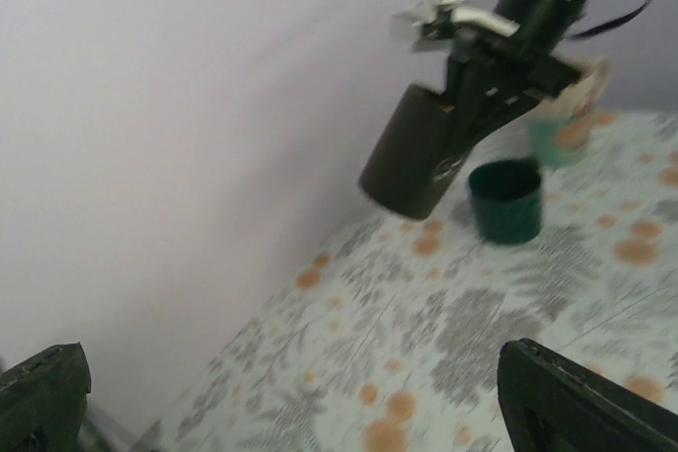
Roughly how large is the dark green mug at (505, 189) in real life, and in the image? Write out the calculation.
Physical span ≈ 11.1 cm
Endpoints: (504, 160), (508, 243)
Apparent span = √((508 − 504)² + (243 − 160)²) = 83 px
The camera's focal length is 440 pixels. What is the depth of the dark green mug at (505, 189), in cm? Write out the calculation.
Distance from the camera = focal length × physical span / apparent span = 440 × 11.1 / 83 = 58.8 cm
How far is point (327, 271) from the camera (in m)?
0.670
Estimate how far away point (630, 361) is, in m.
0.420
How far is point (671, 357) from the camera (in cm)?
41.1
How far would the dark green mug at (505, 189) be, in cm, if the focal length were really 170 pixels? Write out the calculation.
Distance from the camera = focal length × physical span / apparent span = 170 × 11.1 / 83 = 22.7 cm
